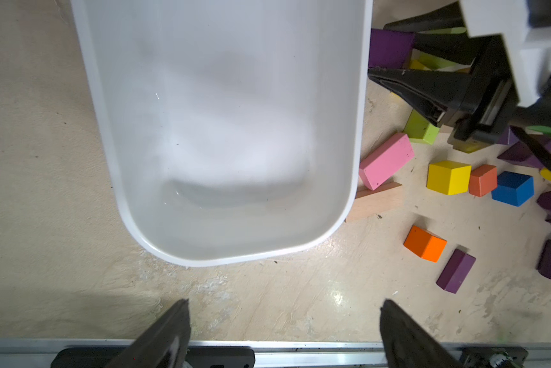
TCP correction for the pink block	11 cm right, 1 cm up.
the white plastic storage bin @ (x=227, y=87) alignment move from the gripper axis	5 cm left, 8 cm up.
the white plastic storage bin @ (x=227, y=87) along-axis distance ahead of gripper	14 cm.
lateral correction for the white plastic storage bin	Left.
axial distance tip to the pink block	16 cm.
